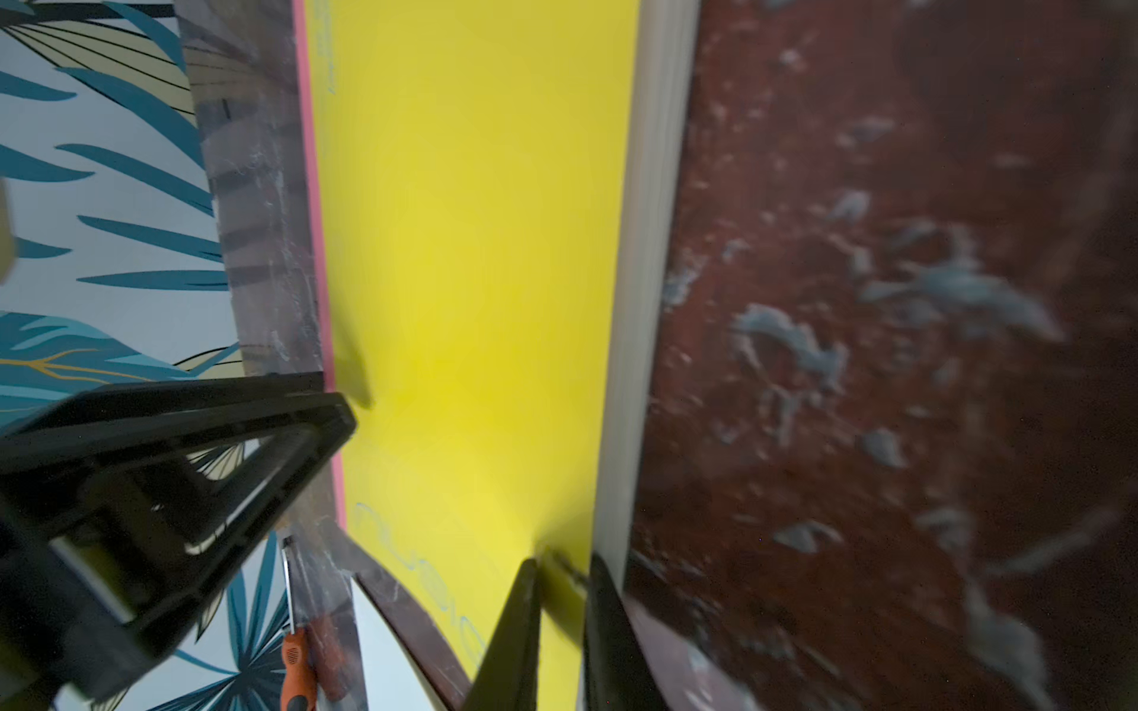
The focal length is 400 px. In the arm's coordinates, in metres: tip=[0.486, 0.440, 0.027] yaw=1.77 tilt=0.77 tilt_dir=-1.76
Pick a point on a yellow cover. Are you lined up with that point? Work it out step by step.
Yellow cover: at (468, 102)
Spot straight below the gripper: (584, 559)
Gap right in the picture ≈ -0.029 m
Gap up in the picture ≈ 0.103 m
Picture right, in the arm's axes = (cos(yaw), sin(yaw)) = (cos(1.77), sin(1.77)) = (-0.198, 0.980)
Picture up, in the arm's axes = (-sin(yaw), cos(yaw)) = (-0.980, -0.198)
Move = gap right · picture right + gap up · picture up = -0.029 · (-0.198, 0.980) + 0.103 · (-0.980, -0.198) = (-0.095, -0.049) m
Target = tip + move = (0.486, 0.440) + (-0.095, -0.049) = (0.391, 0.391) m
Length of the move = √((-0.095)² + (-0.049)²) = 0.107 m
Lined up (within 0.02 m)? 0.107 ≥ 0.02, so no
